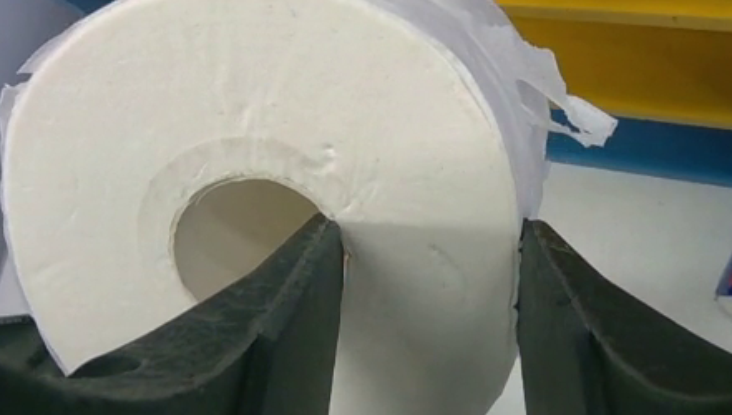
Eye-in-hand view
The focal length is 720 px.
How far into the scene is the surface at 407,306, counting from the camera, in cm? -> Close to 14.2 cm.
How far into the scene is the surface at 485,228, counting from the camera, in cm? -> Estimated at 13.3 cm.
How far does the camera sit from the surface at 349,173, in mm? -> Approximately 135 mm.
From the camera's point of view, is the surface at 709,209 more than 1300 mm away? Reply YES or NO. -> NO
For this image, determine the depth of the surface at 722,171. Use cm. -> It's 54.0 cm away.
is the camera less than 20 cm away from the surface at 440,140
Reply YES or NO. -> YES
